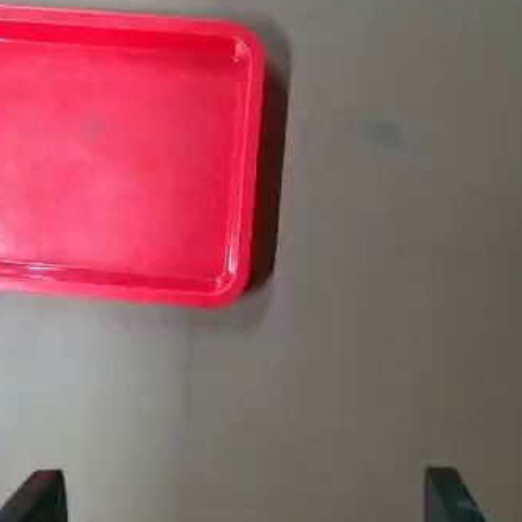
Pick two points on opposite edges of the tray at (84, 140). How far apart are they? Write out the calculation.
Physical size: about 26.3 cm
Edge pixels: (70, 295), (90, 11)
Apparent size = sqrt((90 - 70)^2 + (295 - 11)^2) = 285 px
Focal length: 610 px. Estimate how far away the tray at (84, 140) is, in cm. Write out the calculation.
Distance = focal length * physical size / apparent size = 610 * 26.3 / 285 = 56.3 cm
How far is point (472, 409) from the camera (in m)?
0.61
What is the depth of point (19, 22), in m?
0.56
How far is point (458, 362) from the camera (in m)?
0.60
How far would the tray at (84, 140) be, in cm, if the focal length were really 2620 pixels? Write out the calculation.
Distance = focal length * physical size / apparent size = 2620 * 26.3 / 285 = 241.8 cm
